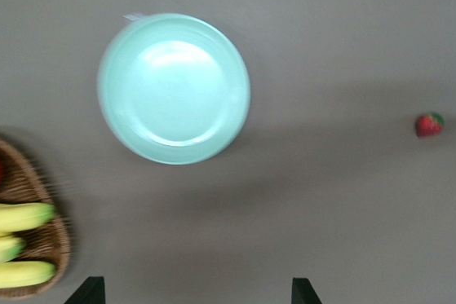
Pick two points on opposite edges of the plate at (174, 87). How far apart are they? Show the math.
Actual size ≈ 20.0 cm
Opposite edges: (173, 14), (173, 164)
Size in pixels = 164 − 14 = 150 px
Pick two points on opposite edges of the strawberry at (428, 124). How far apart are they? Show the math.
Actual size ≈ 3.3 cm
Opposite edges: (427, 113), (431, 136)
Size in pixels = √((431 − 427)² + (136 − 113)²) = 23 px
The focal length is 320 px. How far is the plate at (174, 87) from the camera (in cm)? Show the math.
Depth = focal length × actual size / size in pixels = 320 × 20.0 / 150 = 42.7 cm
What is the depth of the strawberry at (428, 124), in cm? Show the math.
Depth = focal length × actual size / size in pixels = 320 × 3.3 / 23 = 45.9 cm
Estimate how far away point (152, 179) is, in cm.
48.2
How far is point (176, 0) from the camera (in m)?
0.416
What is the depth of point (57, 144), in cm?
46.9
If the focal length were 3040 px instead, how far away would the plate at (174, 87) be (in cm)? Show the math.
Depth = focal length × actual size / size in pixels = 3040 × 20.0 / 150 = 405.3 cm
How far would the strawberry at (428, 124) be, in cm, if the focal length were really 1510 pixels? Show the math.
Depth = focal length × actual size / size in pixels = 1510 × 3.3 / 23 = 216.7 cm
